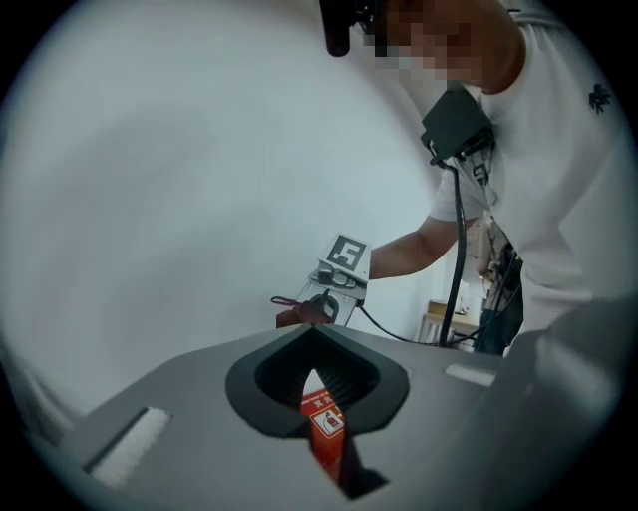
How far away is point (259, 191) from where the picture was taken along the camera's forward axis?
32.5cm

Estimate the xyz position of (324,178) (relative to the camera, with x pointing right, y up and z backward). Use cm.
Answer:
(2.1, 24.8, -45.3)

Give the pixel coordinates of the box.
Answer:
(326, 424)

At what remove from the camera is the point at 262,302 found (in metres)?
0.322

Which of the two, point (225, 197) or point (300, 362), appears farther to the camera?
point (225, 197)

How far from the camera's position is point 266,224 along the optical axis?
13.23 inches

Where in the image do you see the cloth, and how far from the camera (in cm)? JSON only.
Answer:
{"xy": [300, 314], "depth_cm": 19.1}

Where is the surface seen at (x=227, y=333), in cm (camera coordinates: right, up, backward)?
(-19.1, -16.7, -27.1)

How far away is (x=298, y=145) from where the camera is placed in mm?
396

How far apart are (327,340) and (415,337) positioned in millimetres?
1425

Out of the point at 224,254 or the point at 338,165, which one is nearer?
the point at 224,254

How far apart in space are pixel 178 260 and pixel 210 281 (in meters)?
0.073

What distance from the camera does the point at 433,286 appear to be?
1.306m

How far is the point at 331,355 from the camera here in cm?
8.4

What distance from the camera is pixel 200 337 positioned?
236 millimetres

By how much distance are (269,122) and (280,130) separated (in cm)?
3.9

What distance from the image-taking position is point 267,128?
0.333m

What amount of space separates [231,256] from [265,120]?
0.389 metres

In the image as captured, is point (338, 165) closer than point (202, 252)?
No
